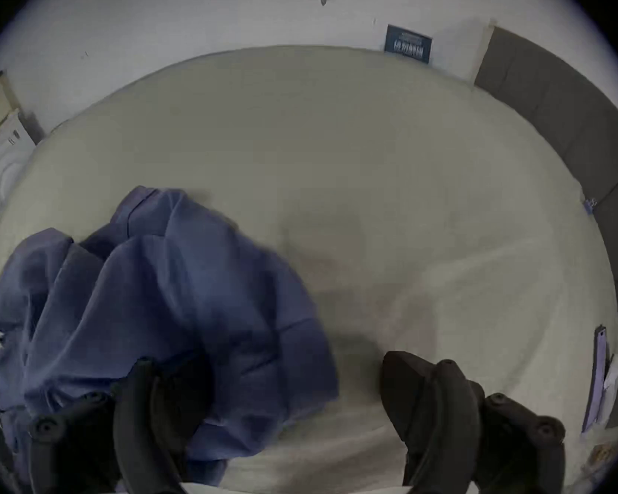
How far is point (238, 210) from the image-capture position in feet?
0.413

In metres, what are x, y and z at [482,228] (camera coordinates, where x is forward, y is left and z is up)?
(0.128, -0.133, 0.016)

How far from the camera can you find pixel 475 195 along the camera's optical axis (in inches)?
5.67

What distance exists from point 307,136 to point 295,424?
0.197m

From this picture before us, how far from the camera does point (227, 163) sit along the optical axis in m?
0.148

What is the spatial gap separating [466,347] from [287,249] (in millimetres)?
119

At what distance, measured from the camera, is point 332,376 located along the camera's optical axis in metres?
0.082

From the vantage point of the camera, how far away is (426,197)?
13.8 cm

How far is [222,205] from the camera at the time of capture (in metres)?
0.128

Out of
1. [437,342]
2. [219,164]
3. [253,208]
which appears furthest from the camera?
[219,164]

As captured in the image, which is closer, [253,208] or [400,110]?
[253,208]

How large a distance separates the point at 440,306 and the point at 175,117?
1.073ft

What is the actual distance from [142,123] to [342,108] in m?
0.272

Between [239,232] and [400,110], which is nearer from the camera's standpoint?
[239,232]

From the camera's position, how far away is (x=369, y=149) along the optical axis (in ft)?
0.528

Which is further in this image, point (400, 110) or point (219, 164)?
point (400, 110)

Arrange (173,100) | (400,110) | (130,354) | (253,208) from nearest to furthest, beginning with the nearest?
(130,354) < (253,208) < (400,110) < (173,100)

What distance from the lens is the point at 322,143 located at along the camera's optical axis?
0.161 m

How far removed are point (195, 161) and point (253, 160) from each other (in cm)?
5.2

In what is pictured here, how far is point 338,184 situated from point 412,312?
93 mm

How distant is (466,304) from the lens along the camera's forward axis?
10.2 centimetres

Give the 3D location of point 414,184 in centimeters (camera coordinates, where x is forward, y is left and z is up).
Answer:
(14.4, -8.0, 4.8)

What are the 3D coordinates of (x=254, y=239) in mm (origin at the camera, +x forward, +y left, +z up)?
(117, 31, 5)
